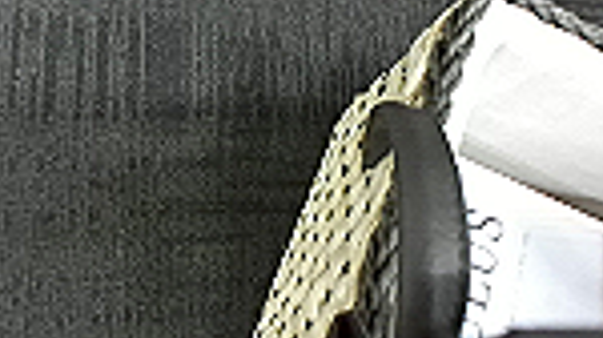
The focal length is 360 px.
Operator: Distance of the spot at (299, 38) relative to the white printed package @ (544, 271)? Roughly is fine.
Robot: Approx. 26cm
Operator: Distance of the spot at (62, 30) relative to the spot at (528, 179)? Roughly is fine.
Robot: Approx. 37cm
Operator: Distance of the spot at (420, 18) relative to the spot at (2, 267)? Roughly is fine.
Robot: Approx. 41cm
